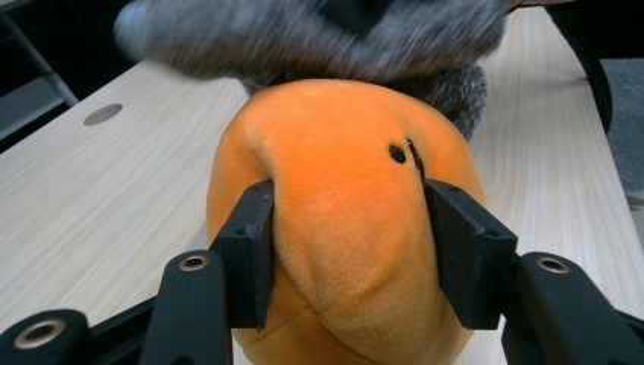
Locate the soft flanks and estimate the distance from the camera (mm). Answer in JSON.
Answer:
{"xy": [350, 228], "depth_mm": 77}

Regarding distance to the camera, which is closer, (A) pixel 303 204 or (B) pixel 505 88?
(A) pixel 303 204

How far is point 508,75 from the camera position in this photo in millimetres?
295

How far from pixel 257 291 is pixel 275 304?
0.014 meters

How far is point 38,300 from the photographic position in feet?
0.713

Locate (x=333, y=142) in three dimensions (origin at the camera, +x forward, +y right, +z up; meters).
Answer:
(0.086, 0.003, 0.011)

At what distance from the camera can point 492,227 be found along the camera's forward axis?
0.070 m

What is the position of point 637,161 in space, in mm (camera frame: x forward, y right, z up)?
(1000, 962, 63)

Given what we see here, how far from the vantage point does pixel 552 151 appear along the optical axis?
0.721 feet

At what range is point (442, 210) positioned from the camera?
8.3cm

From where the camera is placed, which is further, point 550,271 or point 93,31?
point 93,31

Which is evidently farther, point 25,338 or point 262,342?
point 262,342

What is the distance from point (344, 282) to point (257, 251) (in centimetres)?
2.1

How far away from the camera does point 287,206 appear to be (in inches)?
3.17

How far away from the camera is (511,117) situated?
9.95 inches

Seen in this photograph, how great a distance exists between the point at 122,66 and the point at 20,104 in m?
0.612

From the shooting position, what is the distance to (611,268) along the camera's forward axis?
0.158 m

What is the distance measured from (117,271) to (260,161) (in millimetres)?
188
